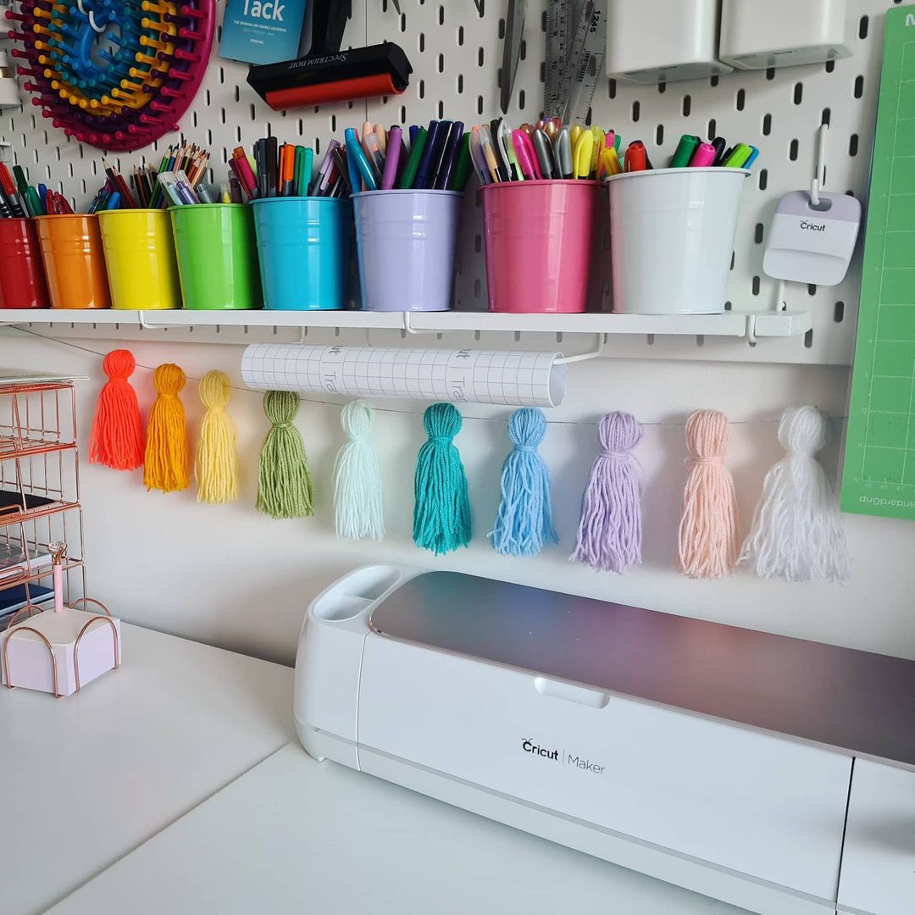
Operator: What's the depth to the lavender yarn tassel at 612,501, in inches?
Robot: 43.2 inches
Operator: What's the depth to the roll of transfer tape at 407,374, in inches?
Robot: 42.0 inches
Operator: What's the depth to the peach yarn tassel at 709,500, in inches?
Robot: 42.1 inches
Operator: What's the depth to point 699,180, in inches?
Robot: 37.0 inches
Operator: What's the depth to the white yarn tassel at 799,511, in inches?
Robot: 40.7 inches
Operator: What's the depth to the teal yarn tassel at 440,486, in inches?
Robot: 46.4 inches
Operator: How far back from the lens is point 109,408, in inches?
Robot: 54.0 inches
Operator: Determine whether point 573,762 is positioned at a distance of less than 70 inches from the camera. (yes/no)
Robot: Yes
